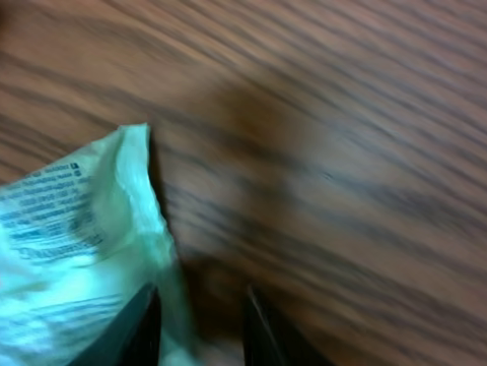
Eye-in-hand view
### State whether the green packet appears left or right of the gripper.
Hmm, left.

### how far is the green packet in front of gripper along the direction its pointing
0.8 cm from the fingertips.

